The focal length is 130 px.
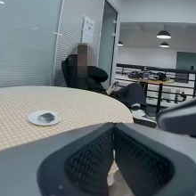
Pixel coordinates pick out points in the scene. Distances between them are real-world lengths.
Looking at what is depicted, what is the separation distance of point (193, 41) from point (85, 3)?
453.9 cm

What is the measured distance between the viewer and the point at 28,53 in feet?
3.904

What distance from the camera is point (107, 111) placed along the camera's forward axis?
0.791m

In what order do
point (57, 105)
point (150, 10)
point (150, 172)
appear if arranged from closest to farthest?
point (150, 172) < point (57, 105) < point (150, 10)

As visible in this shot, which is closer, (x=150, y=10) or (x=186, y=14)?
(x=186, y=14)

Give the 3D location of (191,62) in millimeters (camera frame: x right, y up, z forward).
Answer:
(3629, 1225, 4423)

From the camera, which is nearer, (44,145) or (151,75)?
(44,145)

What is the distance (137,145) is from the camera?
9.0cm

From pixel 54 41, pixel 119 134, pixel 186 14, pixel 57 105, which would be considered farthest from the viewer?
pixel 186 14

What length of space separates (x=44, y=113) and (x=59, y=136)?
0.607 meters

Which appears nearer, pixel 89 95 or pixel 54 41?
pixel 89 95

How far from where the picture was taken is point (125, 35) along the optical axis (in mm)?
4915

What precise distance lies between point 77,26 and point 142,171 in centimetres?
194.3

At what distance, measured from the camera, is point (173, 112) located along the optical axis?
0.163 metres

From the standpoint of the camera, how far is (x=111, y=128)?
111mm

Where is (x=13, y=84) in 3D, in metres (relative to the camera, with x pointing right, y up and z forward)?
(-0.776, 0.092, 1.156)

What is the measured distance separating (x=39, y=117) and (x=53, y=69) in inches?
41.62

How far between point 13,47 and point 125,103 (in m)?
1.213

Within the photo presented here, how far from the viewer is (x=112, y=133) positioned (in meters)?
0.113

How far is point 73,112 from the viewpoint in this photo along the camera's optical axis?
74.0 cm

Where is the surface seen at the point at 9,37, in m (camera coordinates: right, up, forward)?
(-0.777, 0.468, 0.971)

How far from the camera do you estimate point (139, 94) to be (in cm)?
145.8

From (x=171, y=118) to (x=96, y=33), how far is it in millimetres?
2338
